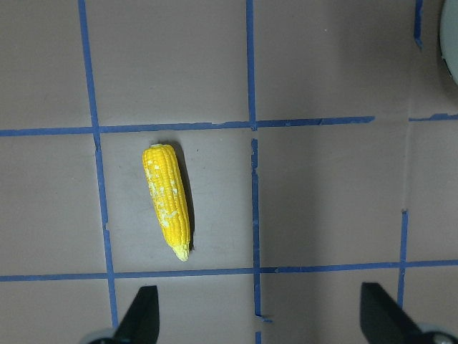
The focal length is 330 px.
The maximum extent of the corn is roughly 18.1 centimeters.
The corn measures 4.7 centimeters across.
The image puts the corn at a depth of 46.4 centimeters.
